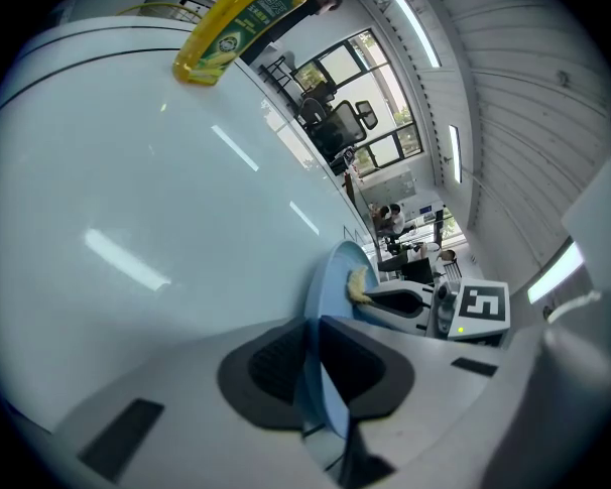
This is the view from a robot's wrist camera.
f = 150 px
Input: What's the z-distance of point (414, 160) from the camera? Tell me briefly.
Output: Roughly 136.9 in.
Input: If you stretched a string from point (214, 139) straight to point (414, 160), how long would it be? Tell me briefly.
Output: Straight line: 205.5 in.
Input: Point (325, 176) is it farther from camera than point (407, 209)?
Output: no
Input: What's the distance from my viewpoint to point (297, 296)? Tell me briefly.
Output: Looks like 5.7 in.
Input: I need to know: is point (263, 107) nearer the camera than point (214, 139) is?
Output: no
